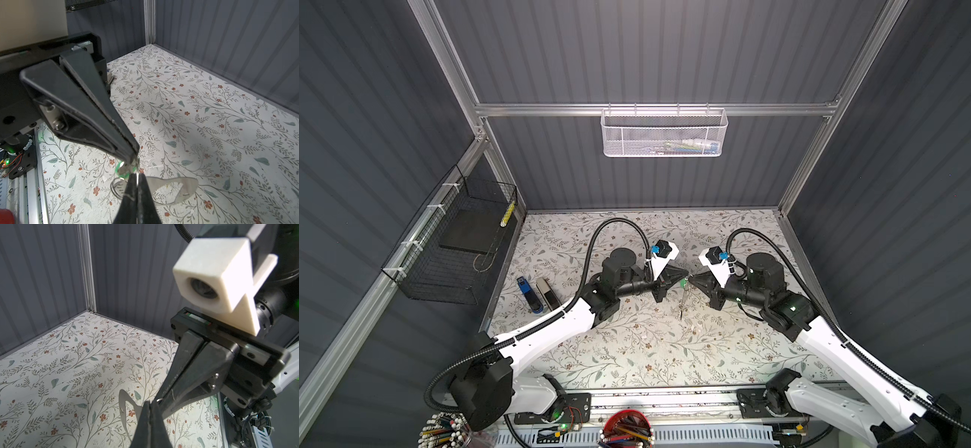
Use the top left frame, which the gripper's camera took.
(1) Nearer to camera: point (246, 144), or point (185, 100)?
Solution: Point (246, 144).
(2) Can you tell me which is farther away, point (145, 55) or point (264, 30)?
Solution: Point (145, 55).
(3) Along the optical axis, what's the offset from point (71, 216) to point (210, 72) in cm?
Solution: Approx. 30.9 cm.
